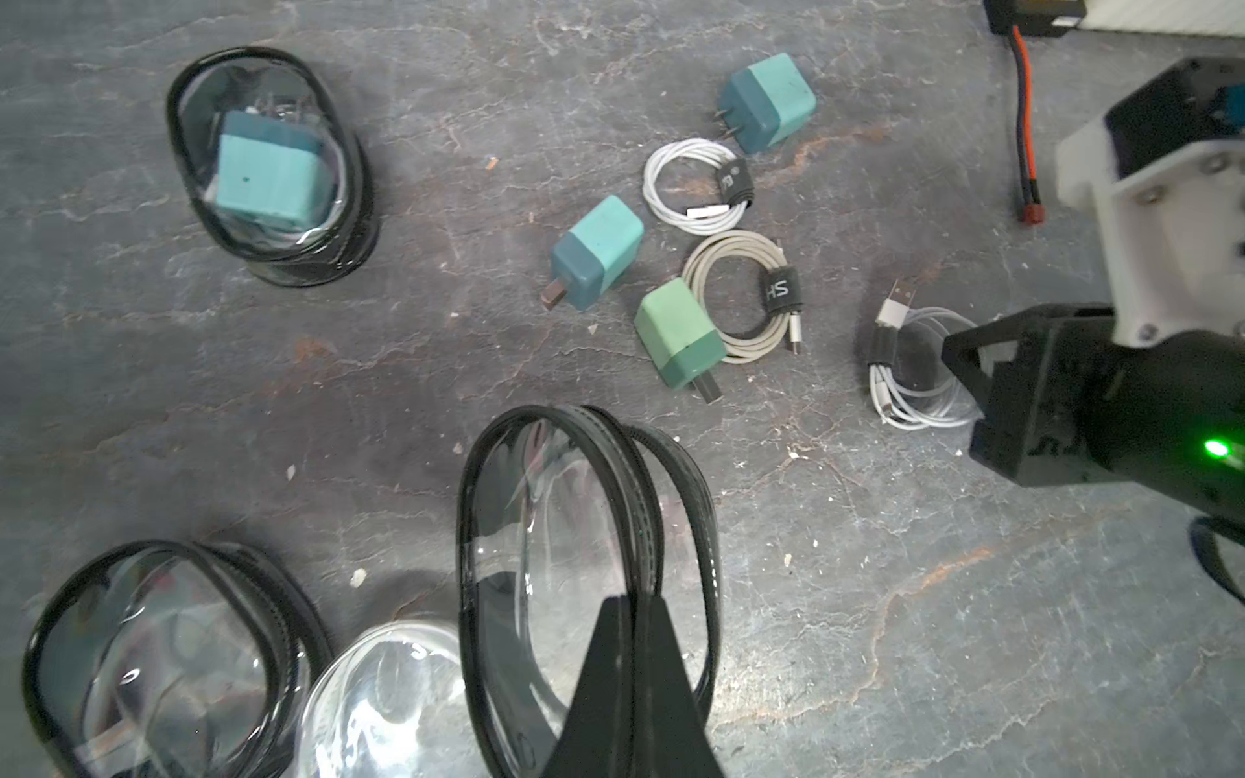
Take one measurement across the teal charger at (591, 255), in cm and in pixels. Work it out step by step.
Real size ≈ 6.0 cm
Opposite edges: (548, 299), (633, 214)
Apparent size = √((633 − 548)² + (299 − 214)²) = 120 px
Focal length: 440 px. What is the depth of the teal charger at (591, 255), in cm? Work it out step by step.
Depth = focal length × real size ÷ apparent size = 440 × 6.0 ÷ 120 = 22.0 cm
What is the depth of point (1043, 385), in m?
0.171
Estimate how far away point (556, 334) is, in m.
0.249
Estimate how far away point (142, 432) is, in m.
0.211
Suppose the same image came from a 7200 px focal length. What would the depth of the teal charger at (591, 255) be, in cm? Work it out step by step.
Depth = focal length × real size ÷ apparent size = 7200 × 6.0 ÷ 120 = 360.0 cm
